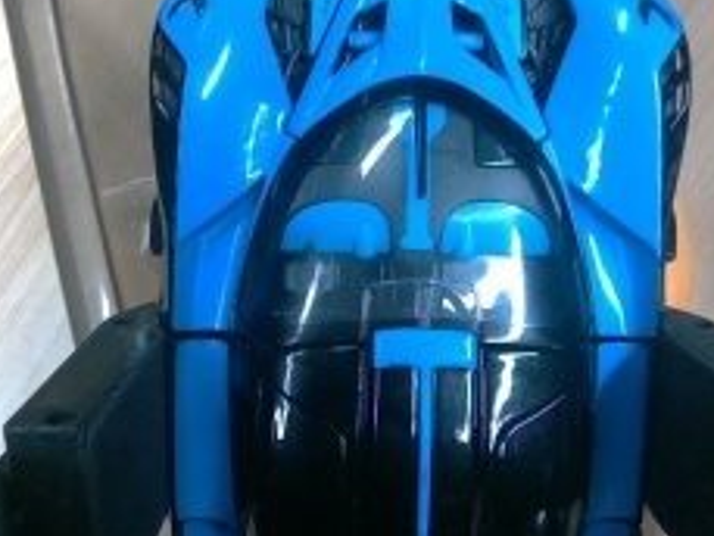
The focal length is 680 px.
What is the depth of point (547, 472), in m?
0.08
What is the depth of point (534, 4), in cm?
8.5
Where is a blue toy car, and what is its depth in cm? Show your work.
Location: (419, 101)
Endpoints: (169, 322), (656, 322)
Apparent size = 656 − 169 = 487 px
Actual size ≈ 5.9 cm
Depth = focal length × actual size / apparent size = 680 × 5.9 / 487 = 8.2 cm
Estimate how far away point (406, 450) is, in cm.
7.3
